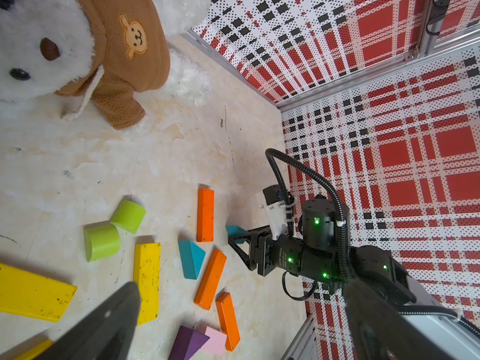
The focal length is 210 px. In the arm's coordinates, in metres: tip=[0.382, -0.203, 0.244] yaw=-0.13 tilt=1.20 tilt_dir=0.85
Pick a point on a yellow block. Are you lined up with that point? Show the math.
Yellow block: pixel (15, 293)
Spot straight below the gripper: (65, 282)
Error right in the picture ≈ -0.032 m
Error up in the picture ≈ -0.006 m
Picture right, in the arm's axes = (cos(yaw), sin(yaw)) = (cos(-0.13), sin(-0.13)) = (0.992, -0.130)
Picture up, in the arm's axes = (-sin(yaw), cos(yaw)) = (0.130, 0.992)
Move = error right × picture right + error up × picture up = -0.032 × (0.992, -0.130) + (-0.006) × (0.130, 0.992) = (-0.033, -0.002) m
New position = tip + move = (0.382, -0.203) + (-0.033, -0.002) = (0.349, -0.205) m
Distance to move = √((-0.033)² + (-0.002)²) = 0.033 m
Lined up (within 0.02 m)? 0.033 ≥ 0.02, so no
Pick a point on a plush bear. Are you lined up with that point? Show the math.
Plush bear: pixel (29, 42)
Spot straight below the gripper: (65, 282)
Error right in the picture ≈ -0.090 m
Error up in the picture ≈ 0.154 m
Picture right, in the arm's axes = (cos(yaw), sin(yaw)) = (cos(-0.13), sin(-0.13)) = (0.992, -0.130)
Picture up, in the arm's axes = (-sin(yaw), cos(yaw)) = (0.130, 0.992)
Move = error right × picture right + error up × picture up = -0.090 × (0.992, -0.130) + 0.154 × (0.130, 0.992) = (-0.069, 0.164) m
New position = tip + move = (0.382, -0.203) + (-0.069, 0.164) = (0.313, -0.039) m
Distance to move = √((-0.069)² + 0.164²) = 0.178 m
Lined up (within 0.02 m)? 0.178 ≥ 0.02, so no
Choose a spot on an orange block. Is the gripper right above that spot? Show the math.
Orange block: pixel (206, 293)
Spot straight below the gripper: (65, 282)
Error right in the picture ≈ 0.204 m
Error up in the picture ≈ -0.022 m
Picture right, in the arm's axes = (cos(yaw), sin(yaw)) = (cos(-0.13), sin(-0.13)) = (0.992, -0.130)
Picture up, in the arm's axes = (-sin(yaw), cos(yaw)) = (0.130, 0.992)
Move = error right × picture right + error up × picture up = 0.204 × (0.992, -0.130) + (-0.022) × (0.130, 0.992) = (0.200, -0.048) m
New position = tip + move = (0.382, -0.203) + (0.200, -0.048) = (0.582, -0.251) m
Distance to move = √(0.200² + (-0.048)²) = 0.206 m
Lined up (within 0.02 m)? 0.206 ≥ 0.02, so no
